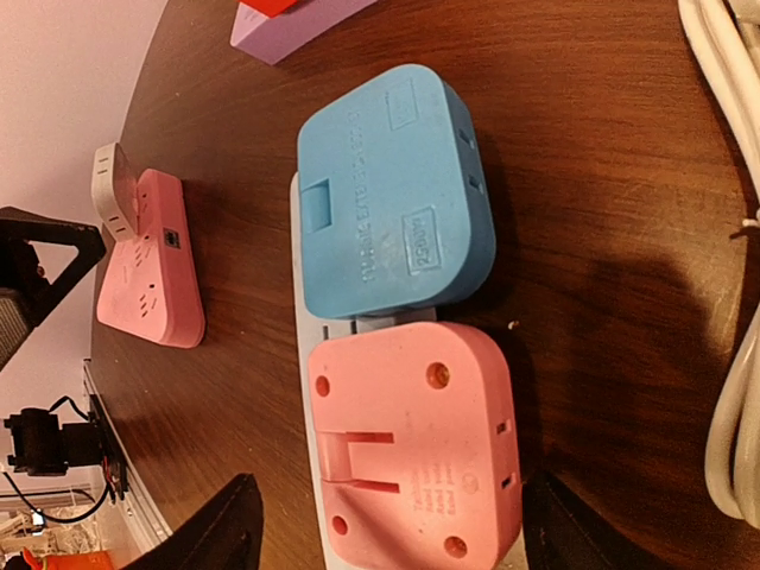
### Would shifting the pink plug at (x=409, y=445) a little to the left in the picture bring it closer to the pale adapter there?
yes

### Which of the pale adapter or the pink plug at (x=409, y=445) could the wrist camera touch with a shorter straight move?
the pink plug

### Measuring the gap starting at the gripper and ending at the pale adapter, which direction would the ruler point, from the camera's view, right or left?
left

### Is it correct to say that the pale adapter sits farther from the camera than the blue plug at (x=386, y=197)?
yes

